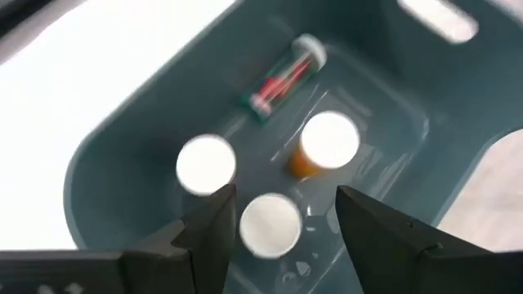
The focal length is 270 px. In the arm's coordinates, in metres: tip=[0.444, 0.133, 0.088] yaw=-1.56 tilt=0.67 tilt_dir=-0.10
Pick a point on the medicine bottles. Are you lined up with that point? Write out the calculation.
Medicine bottles: at (271, 224)
Going straight down, the gripper lands at: (286, 197)
Error right in the image ≈ -0.006 m
Error up in the image ≈ -0.012 m
Image right, in the arm's axes = (cos(yaw), sin(yaw)) = (cos(-1.56), sin(-1.56)) = (0.011, -1.000)
Image up, in the arm's axes = (-sin(yaw), cos(yaw)) = (1.000, 0.011)
Move = error right · image right + error up · image up = -0.006 · (0.011, -1.000) + (-0.012) · (1.000, 0.011) = (-0.012, 0.006) m
New position = tip + move = (0.444, 0.133) + (-0.012, 0.006) = (0.432, 0.139) m
Length of the move = √((-0.012)² + 0.006²) = 0.013 m
Lined up (within 0.02 m)? 0.013 < 0.02, so yes
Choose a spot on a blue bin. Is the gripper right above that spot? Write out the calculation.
Blue bin: at (114, 147)
Going straight down, the gripper lands at: (286, 197)
Error right in the image ≈ -0.073 m
Error up in the image ≈ 0.020 m
Image right, in the arm's axes = (cos(yaw), sin(yaw)) = (cos(-1.56), sin(-1.56)) = (0.011, -1.000)
Image up, in the arm's axes = (-sin(yaw), cos(yaw)) = (1.000, 0.011)
Move = error right · image right + error up · image up = -0.073 · (0.011, -1.000) + 0.020 · (1.000, 0.011) = (0.019, 0.073) m
New position = tip + move = (0.444, 0.133) + (0.019, 0.073) = (0.463, 0.206) m
Length of the move = √(0.019² + 0.073²) = 0.075 m
Lined up (within 0.02 m)? 0.075 ≥ 0.02, so no
